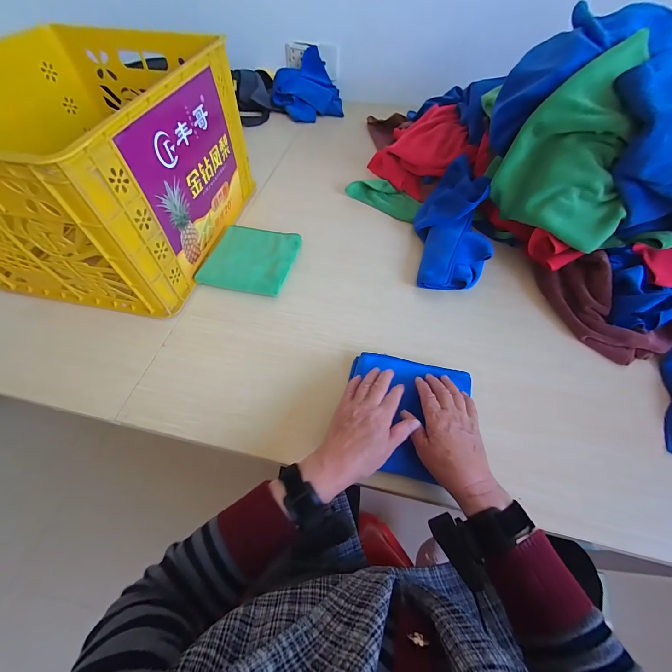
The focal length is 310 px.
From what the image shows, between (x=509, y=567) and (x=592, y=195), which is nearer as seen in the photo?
(x=509, y=567)

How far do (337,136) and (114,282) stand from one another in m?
0.805

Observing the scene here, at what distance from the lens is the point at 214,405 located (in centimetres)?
49.1

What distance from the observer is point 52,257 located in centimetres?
48.5

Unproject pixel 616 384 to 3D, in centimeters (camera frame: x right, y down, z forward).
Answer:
(44.7, 7.7, 48.7)

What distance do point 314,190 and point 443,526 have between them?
768mm

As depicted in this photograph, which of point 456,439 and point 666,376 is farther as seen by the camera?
point 666,376

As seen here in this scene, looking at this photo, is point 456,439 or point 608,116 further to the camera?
point 608,116

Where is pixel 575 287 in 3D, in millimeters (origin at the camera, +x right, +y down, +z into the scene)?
(437, -89, 558)

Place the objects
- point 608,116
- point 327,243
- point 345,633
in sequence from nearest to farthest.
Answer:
point 345,633 → point 608,116 → point 327,243

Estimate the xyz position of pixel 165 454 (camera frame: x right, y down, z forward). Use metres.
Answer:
(-1.118, 0.778, 2.000)

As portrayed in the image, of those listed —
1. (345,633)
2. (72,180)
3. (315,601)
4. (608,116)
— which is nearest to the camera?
(345,633)

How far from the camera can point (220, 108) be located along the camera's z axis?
611mm

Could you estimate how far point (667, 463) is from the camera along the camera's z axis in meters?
0.429

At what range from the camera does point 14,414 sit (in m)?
1.535

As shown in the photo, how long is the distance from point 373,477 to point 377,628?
0.229 metres

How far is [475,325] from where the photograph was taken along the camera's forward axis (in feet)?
1.881

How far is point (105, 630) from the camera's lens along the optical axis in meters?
0.242

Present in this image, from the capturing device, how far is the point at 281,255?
2.028 feet

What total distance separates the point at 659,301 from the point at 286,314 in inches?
24.60

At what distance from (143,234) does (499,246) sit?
70.4 centimetres

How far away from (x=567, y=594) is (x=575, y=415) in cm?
27.6

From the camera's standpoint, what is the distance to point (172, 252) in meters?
0.534
